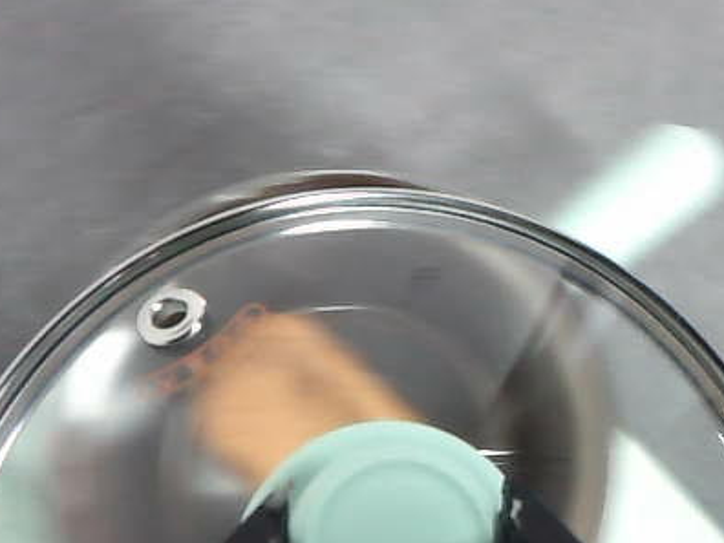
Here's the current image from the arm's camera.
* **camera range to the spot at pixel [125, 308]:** 15.6 cm
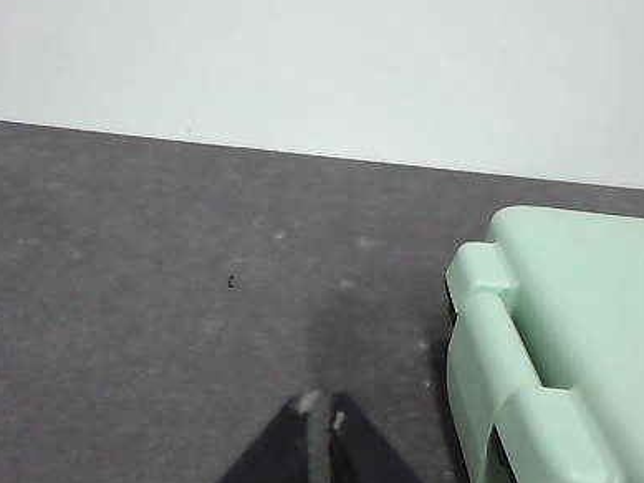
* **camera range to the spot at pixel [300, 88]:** 70.6 cm
